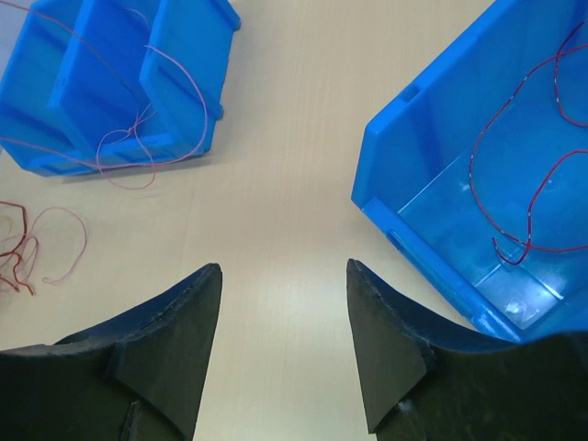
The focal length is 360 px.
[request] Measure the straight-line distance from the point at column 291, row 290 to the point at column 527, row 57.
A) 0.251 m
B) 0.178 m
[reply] A) 0.251 m
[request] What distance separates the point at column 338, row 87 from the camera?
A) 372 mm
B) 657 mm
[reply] A) 372 mm
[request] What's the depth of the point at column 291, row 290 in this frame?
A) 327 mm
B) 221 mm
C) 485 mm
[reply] A) 327 mm
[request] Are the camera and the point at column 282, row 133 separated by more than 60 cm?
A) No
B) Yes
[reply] A) No
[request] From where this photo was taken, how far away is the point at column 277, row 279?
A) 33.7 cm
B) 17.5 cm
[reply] A) 33.7 cm
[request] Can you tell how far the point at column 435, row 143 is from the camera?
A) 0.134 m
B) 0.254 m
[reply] B) 0.254 m
